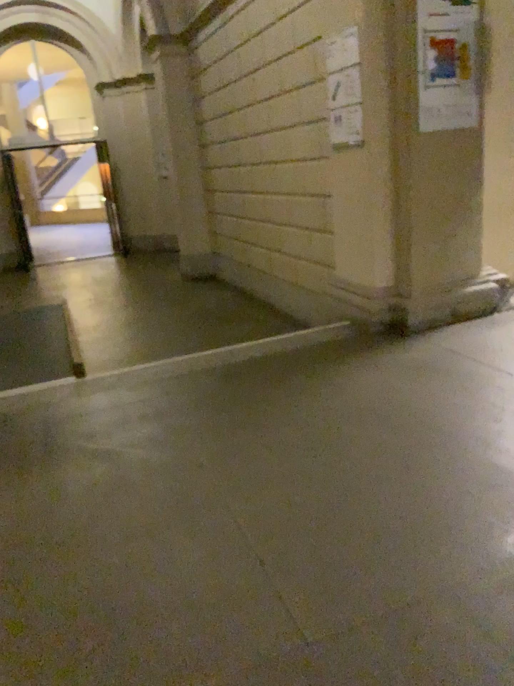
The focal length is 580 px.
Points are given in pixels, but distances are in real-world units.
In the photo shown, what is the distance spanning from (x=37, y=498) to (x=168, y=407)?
0.84 meters

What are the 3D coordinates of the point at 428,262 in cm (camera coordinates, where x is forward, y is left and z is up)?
(368, -110, 47)

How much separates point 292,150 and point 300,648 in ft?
13.9

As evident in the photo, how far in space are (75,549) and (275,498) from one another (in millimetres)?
689

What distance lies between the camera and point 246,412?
9.00ft

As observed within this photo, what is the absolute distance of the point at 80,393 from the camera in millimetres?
3148

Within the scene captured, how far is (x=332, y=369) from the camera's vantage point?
315cm

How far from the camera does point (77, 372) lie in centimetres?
379

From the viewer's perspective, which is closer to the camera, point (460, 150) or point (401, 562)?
point (401, 562)

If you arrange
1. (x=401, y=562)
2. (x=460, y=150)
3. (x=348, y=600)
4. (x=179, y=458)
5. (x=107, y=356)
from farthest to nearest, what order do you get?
(x=107, y=356), (x=460, y=150), (x=179, y=458), (x=401, y=562), (x=348, y=600)

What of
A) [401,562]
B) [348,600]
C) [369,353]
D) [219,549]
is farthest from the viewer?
[369,353]

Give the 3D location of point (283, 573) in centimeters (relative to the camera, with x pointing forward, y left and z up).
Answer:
(166, -8, -69)

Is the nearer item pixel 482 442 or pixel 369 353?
pixel 482 442

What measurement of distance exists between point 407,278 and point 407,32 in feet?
4.75

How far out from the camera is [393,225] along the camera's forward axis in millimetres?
3668

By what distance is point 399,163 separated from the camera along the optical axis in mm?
3551

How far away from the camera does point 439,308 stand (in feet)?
12.2

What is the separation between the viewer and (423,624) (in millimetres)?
1440

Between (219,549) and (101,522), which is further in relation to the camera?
(101,522)

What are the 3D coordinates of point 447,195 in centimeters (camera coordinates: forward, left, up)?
(361, -120, 88)

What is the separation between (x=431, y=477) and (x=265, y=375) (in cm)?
129

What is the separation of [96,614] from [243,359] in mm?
1995

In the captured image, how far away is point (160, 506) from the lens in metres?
2.05
